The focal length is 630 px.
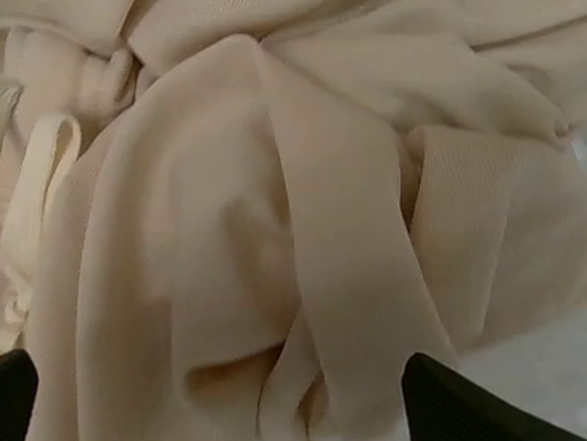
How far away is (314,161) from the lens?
0.535 feet

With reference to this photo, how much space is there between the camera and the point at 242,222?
0.536ft

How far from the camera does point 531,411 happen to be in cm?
18.0

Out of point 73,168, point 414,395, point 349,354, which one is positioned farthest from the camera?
point 73,168

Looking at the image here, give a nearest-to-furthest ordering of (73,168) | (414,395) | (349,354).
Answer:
(414,395) < (349,354) < (73,168)

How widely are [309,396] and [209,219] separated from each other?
0.06m

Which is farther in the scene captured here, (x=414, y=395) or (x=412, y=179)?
(x=412, y=179)

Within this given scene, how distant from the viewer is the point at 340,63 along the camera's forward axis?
17.9 centimetres

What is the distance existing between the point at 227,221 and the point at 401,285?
47mm

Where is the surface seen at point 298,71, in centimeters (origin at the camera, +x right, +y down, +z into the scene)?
(0.1, -4.0, 17.6)

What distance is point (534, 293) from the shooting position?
18.7 centimetres

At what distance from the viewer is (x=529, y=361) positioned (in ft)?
0.65

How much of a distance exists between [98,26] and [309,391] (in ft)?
0.39

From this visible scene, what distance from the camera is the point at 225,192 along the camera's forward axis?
163 mm

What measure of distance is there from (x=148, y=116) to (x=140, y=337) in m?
0.06

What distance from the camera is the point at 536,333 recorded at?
0.21 m

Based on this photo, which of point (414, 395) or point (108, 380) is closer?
point (414, 395)

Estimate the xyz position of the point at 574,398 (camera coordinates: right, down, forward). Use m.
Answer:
(0.079, 0.050, 0.179)

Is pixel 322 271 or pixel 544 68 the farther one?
pixel 544 68

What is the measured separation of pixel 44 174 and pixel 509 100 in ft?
0.45

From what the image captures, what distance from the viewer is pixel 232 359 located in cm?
16.8

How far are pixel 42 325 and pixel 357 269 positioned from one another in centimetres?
8.9

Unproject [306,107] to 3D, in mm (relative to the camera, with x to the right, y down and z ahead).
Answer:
(3, -29, 168)
